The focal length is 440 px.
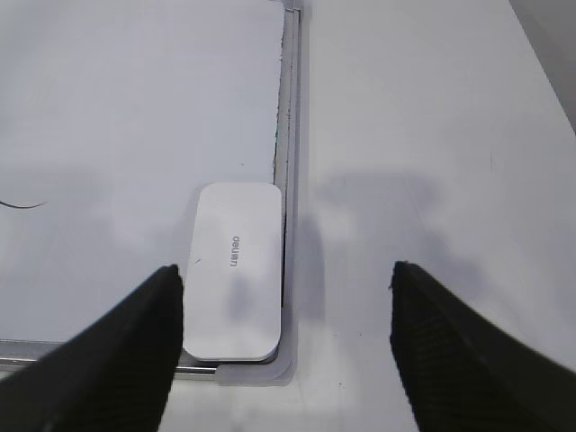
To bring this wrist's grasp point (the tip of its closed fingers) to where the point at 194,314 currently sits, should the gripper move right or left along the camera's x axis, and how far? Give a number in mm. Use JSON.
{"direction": "left", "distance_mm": 57}

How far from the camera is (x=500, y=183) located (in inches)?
15.56

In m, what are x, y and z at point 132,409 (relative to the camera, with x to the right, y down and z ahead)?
(-0.030, 0.040, 0.085)

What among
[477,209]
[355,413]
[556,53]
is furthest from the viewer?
[556,53]

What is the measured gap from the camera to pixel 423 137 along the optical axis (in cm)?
42.6

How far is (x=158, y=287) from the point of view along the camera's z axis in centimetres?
10.2

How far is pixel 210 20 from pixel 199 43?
1.81 inches

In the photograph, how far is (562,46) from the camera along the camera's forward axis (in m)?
0.685

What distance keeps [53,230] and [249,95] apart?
0.216 meters

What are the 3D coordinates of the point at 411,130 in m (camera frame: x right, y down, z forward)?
(0.118, -0.068, 0.431)

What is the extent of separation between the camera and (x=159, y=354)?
100 mm

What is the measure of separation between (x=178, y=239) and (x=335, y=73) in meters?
0.255

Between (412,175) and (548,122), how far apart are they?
163 millimetres

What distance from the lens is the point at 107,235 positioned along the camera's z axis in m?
0.341

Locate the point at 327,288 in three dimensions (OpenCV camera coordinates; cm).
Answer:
(2.8, 6.7, 33.0)

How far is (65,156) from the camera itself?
1.271 ft

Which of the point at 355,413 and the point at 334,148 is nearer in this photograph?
the point at 355,413

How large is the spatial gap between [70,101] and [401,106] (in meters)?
0.326

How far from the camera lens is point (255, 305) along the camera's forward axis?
27.5 centimetres

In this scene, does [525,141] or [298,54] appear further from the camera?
[298,54]

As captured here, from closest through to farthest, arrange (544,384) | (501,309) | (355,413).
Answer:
1. (544,384)
2. (355,413)
3. (501,309)

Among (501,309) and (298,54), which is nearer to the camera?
(501,309)

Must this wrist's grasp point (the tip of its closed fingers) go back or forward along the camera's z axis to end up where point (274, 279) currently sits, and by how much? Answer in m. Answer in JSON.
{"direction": "forward", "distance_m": 0.163}

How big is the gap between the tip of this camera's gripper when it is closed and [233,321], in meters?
0.161

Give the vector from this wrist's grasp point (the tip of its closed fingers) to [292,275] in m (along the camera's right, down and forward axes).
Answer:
(0.003, 0.032, 0.213)

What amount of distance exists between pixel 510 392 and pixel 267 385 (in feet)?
0.812

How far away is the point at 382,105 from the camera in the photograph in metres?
0.450
